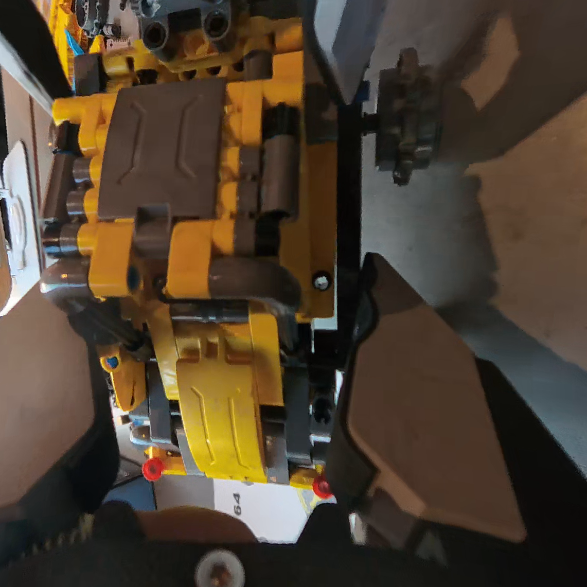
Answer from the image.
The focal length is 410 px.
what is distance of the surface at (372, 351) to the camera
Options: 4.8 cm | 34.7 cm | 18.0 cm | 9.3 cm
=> 9.3 cm
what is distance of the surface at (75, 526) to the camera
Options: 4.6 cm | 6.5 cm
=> 6.5 cm
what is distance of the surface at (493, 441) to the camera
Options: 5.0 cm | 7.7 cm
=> 7.7 cm
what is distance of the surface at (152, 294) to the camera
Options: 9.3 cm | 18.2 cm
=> 9.3 cm
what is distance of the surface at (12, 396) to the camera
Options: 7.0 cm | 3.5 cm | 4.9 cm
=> 7.0 cm
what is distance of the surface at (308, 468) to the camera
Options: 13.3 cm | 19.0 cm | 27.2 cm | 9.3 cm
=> 13.3 cm
